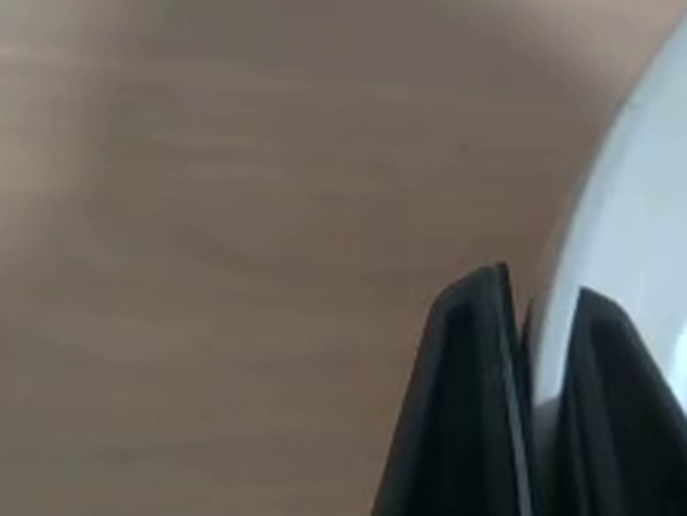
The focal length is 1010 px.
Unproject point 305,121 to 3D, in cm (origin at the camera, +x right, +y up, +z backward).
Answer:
(-0.6, 2.6, -19.7)

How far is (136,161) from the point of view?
18.2 cm

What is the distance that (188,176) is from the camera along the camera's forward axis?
0.184m

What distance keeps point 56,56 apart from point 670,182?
4.29 inches

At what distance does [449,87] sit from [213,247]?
6.5 centimetres

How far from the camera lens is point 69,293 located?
0.167 m

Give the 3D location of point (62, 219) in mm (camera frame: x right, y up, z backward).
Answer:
(-46, 6, -172)

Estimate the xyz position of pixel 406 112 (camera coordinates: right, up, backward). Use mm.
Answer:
(13, 29, -205)

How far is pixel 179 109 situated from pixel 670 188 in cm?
9.0

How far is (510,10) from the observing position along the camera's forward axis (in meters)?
0.229

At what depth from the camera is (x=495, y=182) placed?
20.3 cm

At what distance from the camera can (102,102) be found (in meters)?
0.185

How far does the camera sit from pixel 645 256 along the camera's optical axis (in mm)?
151

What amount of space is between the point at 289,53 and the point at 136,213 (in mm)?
48

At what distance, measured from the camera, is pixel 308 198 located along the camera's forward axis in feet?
0.620

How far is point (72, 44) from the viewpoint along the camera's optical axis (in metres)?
0.188

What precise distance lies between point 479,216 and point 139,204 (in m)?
0.065
